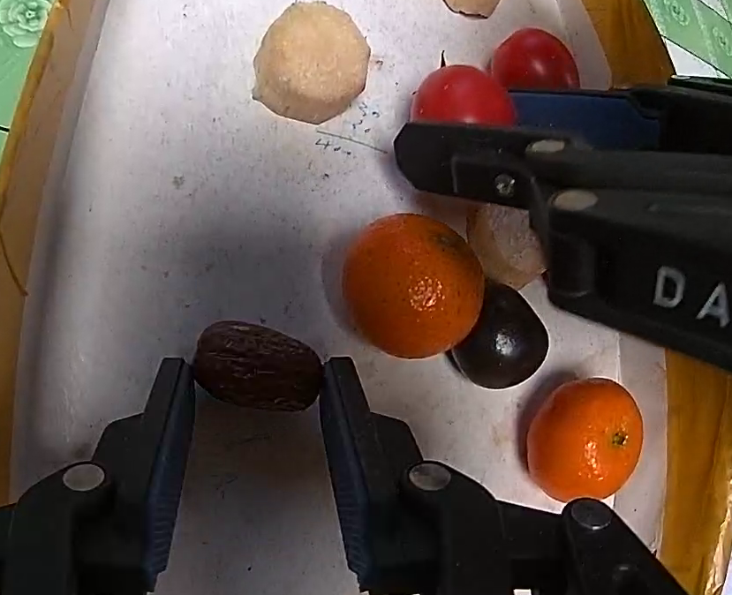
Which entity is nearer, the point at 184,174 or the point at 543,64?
the point at 184,174

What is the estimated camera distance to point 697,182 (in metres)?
0.077

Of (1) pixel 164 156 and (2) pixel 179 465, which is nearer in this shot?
(2) pixel 179 465

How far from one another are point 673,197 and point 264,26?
12.8 cm

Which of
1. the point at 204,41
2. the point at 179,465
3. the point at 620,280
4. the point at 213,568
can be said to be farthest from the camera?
the point at 204,41

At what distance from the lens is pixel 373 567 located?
0.235 ft

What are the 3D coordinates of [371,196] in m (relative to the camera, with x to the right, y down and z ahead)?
(0.002, -0.028, 0.152)

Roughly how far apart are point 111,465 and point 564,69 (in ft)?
0.558

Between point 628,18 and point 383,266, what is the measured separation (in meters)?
0.147

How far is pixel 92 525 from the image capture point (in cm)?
6.9

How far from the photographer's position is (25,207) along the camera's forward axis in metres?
0.094

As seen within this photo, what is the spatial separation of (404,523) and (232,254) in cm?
8.3

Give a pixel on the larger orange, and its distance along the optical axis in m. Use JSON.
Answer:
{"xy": [412, 286], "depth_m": 0.120}

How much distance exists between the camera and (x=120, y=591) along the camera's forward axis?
2.58 inches

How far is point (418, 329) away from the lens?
122 mm

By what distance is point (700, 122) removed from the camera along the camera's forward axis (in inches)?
4.85

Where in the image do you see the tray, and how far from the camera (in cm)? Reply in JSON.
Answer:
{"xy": [71, 79], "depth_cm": 11.1}

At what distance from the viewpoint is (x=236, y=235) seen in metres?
0.136

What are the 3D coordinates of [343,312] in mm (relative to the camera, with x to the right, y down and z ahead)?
(-6, 4, 143)

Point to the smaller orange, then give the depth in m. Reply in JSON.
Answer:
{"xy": [584, 439], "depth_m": 0.134}

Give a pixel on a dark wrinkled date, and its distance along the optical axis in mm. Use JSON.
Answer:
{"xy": [258, 365], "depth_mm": 113}
